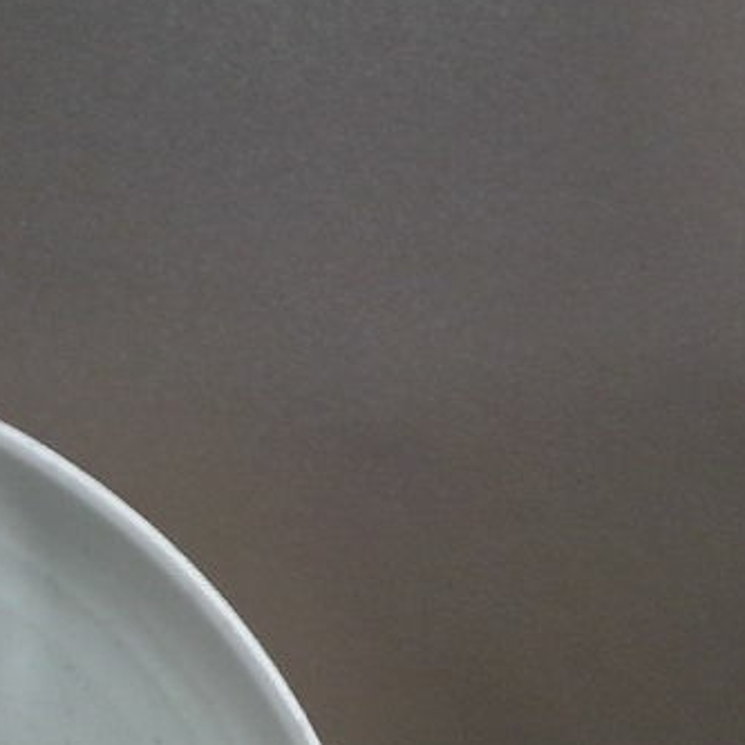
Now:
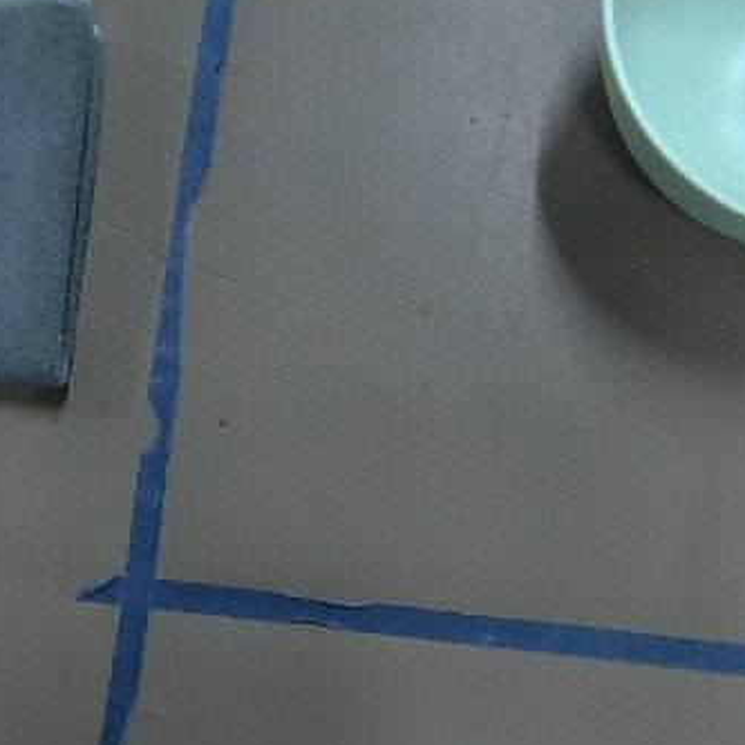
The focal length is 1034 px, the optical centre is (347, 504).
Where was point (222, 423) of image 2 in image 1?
out of view
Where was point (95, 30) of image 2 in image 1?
out of view
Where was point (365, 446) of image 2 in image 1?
out of view
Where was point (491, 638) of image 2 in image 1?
out of view
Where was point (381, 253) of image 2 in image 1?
out of view
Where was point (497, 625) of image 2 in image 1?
out of view
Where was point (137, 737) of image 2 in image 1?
out of view
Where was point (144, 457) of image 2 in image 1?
out of view
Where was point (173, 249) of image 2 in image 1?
out of view
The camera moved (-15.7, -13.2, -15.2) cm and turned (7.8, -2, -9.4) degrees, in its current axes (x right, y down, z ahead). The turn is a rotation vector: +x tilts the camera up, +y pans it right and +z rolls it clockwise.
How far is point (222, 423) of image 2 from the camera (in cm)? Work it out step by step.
In image 1: out of view, so can't triangulate
Depth by eye ≈ 33.6 cm
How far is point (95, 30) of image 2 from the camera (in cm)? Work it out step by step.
In image 1: out of view, so can't triangulate
Depth by eye ≈ 33.6 cm
